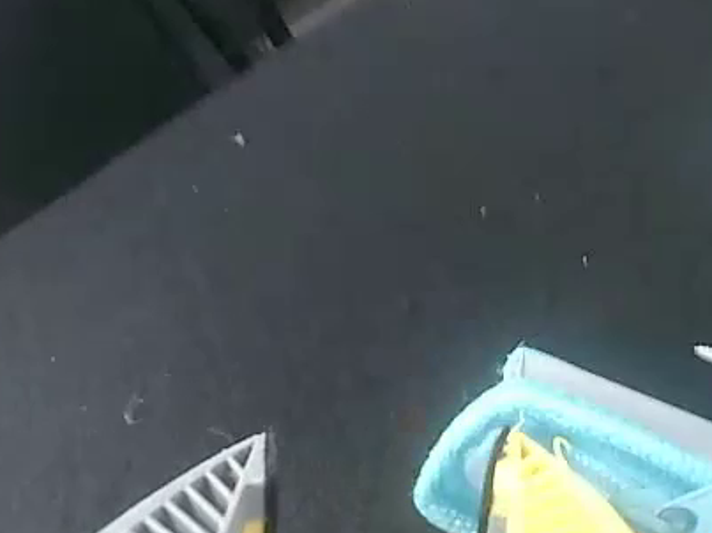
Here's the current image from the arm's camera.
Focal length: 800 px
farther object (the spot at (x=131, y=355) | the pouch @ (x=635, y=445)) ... spot at (x=131, y=355)
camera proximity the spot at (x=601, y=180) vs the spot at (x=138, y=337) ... spot at (x=601, y=180)
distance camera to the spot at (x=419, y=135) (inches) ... 19.2
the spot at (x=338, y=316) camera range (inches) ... 17.5
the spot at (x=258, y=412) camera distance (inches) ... 17.1
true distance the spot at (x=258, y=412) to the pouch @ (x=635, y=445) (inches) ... 12.2
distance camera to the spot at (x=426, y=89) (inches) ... 19.8
